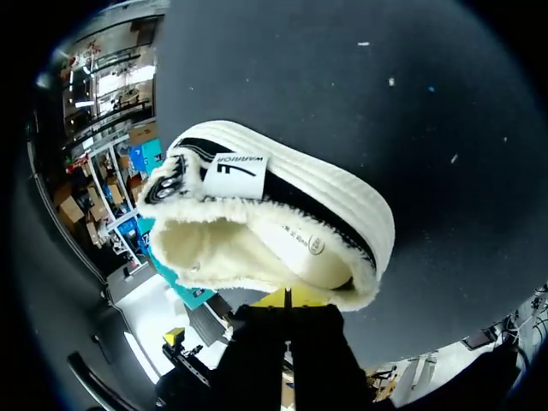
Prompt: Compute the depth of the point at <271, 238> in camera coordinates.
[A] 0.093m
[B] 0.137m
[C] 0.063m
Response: [B] 0.137m

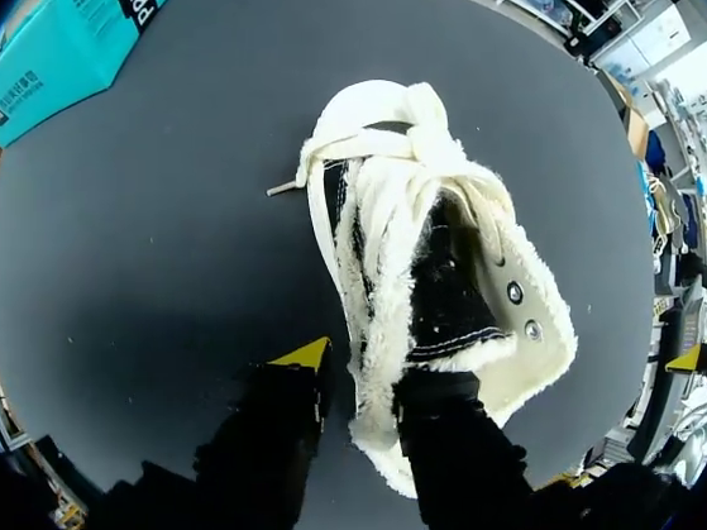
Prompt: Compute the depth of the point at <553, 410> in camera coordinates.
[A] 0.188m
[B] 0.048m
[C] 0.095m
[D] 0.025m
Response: [A] 0.188m

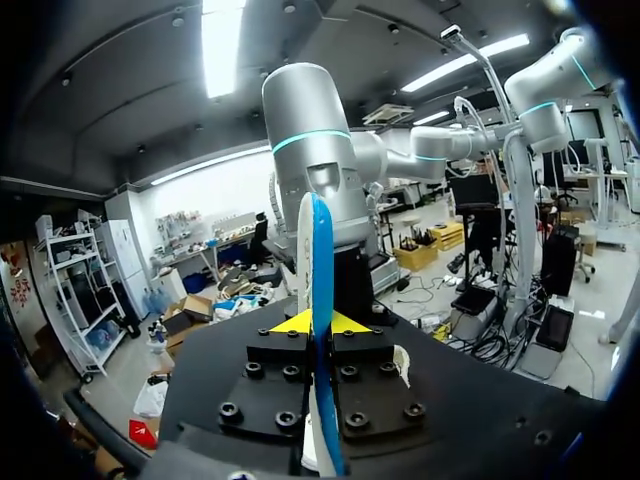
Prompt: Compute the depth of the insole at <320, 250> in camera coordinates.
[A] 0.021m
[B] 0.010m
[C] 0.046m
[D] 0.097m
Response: [D] 0.097m

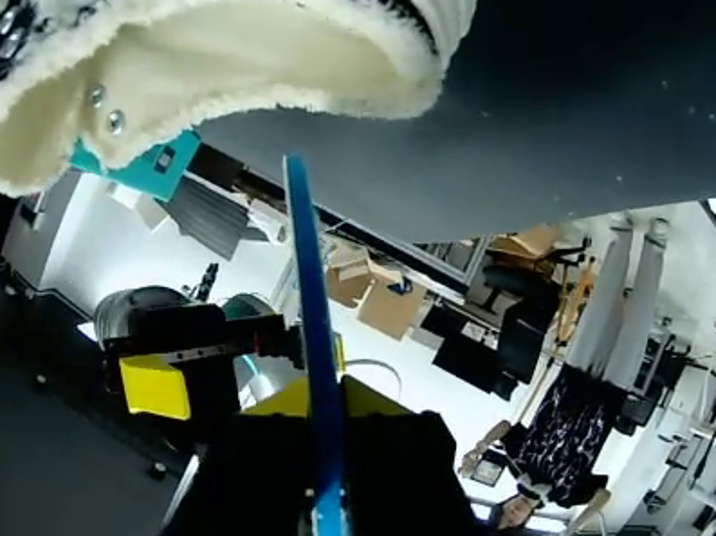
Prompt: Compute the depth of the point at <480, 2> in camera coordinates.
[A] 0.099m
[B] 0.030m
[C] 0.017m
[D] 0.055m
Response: [A] 0.099m

